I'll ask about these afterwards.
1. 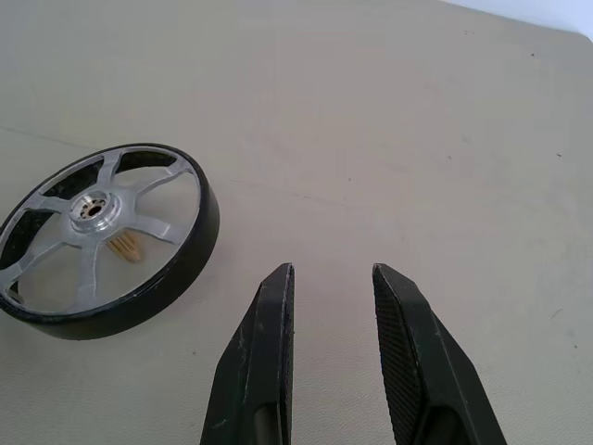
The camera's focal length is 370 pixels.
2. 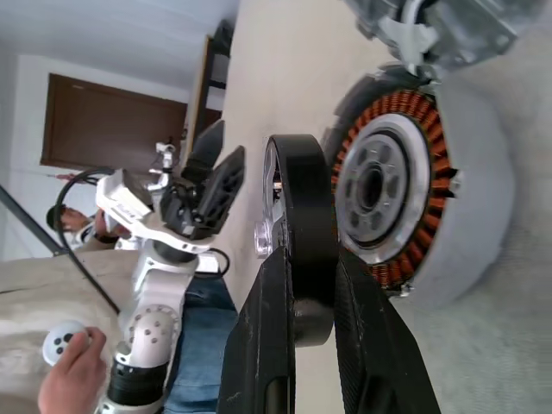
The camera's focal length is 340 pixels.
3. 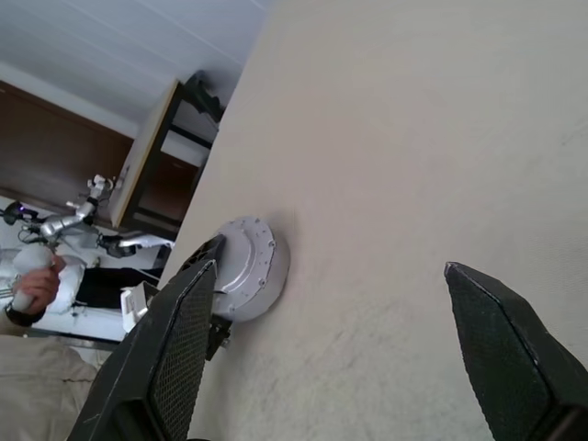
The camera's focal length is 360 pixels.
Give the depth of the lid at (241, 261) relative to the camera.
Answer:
30 cm
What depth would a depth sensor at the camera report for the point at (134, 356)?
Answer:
7 cm
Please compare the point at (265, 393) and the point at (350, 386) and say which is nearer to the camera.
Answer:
the point at (350, 386)
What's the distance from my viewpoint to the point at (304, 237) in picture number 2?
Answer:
9 cm
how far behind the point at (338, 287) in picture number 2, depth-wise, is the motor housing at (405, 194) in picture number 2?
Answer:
3 cm
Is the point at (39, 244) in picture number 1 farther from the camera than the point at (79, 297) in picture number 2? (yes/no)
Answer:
no
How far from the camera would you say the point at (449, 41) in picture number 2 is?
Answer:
9 cm
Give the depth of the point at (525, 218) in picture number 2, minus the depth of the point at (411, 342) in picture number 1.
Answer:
4 cm
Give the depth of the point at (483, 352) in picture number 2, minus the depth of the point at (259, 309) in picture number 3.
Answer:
-17 cm
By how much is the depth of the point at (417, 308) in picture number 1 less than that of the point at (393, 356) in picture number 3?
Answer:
12 cm
